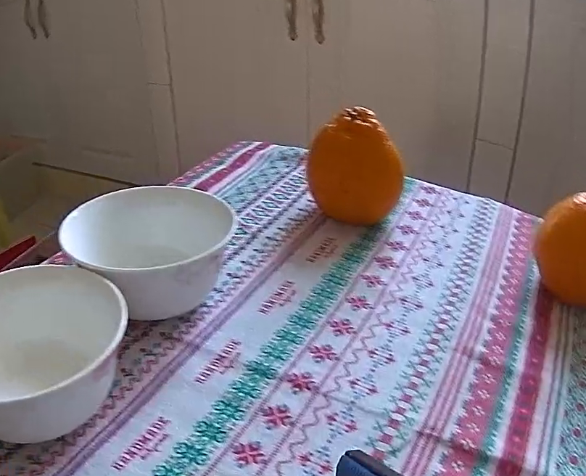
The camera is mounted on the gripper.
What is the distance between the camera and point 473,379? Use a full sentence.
Point 473,379 appears at a camera distance of 30.7 centimeters.
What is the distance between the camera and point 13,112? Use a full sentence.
Point 13,112 appears at a camera distance of 164.9 centimeters.
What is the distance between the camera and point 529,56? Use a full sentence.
Point 529,56 appears at a camera distance of 91.6 centimeters.
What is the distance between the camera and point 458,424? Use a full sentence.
Point 458,424 appears at a camera distance of 27.5 centimeters.
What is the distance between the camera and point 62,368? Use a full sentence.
Point 62,368 appears at a camera distance of 27.7 centimeters.
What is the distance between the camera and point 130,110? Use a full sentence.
Point 130,110 appears at a camera distance of 142.4 centimeters.
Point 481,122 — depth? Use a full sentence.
Seen from the camera, point 481,122 lies at a depth of 102.3 centimeters.
